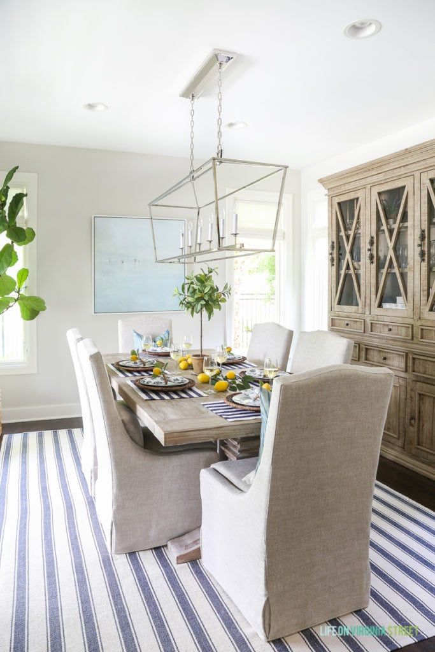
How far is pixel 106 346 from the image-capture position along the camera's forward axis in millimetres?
4902

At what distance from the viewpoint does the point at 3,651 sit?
169 centimetres

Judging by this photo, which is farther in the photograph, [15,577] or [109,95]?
[109,95]

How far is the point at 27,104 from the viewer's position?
3.52 m

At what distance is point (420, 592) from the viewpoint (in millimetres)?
2049

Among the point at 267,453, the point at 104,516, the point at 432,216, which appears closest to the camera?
the point at 267,453

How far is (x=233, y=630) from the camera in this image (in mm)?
1796

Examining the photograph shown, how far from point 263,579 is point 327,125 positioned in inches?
138

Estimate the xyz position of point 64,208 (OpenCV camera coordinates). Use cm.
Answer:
(-149, -114, 468)

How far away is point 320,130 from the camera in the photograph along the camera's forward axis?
4.12 meters

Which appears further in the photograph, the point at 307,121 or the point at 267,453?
the point at 307,121

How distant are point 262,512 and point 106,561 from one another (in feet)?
3.43

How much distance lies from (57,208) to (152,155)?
111 cm

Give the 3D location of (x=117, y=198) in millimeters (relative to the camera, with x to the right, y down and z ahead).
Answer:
(-1005, -1284, 4863)

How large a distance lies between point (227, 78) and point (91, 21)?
37.2 inches

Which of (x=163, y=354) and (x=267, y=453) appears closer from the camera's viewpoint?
(x=267, y=453)

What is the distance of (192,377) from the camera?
118 inches

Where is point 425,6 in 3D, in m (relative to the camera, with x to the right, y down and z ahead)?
(0.97, -1.49, 2.26)

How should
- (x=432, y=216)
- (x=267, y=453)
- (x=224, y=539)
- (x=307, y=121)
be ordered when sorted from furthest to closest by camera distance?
(x=307, y=121) → (x=432, y=216) → (x=224, y=539) → (x=267, y=453)

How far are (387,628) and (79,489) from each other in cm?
198

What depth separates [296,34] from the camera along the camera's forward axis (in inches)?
99.7

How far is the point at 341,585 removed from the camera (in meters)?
1.82

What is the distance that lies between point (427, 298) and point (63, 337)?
3.28 metres
